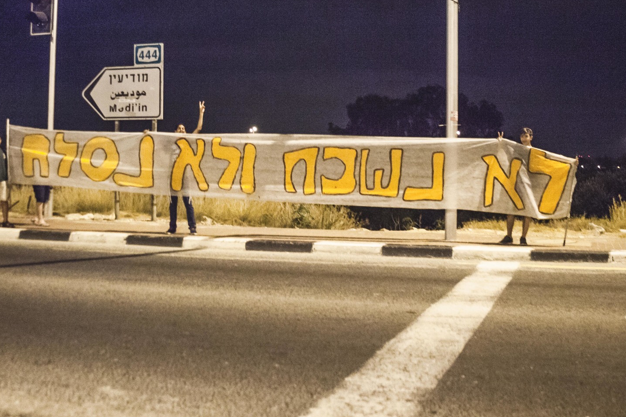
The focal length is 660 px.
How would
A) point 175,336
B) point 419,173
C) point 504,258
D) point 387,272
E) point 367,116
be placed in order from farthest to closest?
point 367,116 > point 419,173 > point 504,258 > point 387,272 > point 175,336

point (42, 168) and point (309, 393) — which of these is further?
point (42, 168)

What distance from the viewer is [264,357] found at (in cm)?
456

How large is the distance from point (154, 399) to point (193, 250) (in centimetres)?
623

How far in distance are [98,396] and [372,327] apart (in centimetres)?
241

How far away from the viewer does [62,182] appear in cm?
1271

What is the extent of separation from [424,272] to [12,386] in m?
5.37

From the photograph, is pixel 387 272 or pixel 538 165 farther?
pixel 538 165

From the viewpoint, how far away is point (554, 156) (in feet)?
36.0

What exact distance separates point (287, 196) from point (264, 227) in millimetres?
1873

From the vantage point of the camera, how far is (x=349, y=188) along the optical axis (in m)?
11.7

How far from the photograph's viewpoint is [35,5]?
1218 centimetres

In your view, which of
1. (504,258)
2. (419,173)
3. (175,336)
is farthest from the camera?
(419,173)

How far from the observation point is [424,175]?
11377mm

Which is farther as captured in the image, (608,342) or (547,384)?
(608,342)

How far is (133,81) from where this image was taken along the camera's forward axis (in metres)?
12.6

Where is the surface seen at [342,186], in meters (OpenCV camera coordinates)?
(0.50, -0.40, 11.74)

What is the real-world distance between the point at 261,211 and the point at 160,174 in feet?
9.68

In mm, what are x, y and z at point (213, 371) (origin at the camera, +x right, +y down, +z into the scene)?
(-638, 1035, 4239)

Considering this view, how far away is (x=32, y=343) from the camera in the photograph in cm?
472

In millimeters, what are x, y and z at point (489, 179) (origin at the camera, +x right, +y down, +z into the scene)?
(2863, -496, 11028)

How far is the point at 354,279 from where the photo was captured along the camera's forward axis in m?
7.63

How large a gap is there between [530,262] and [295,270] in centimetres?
334
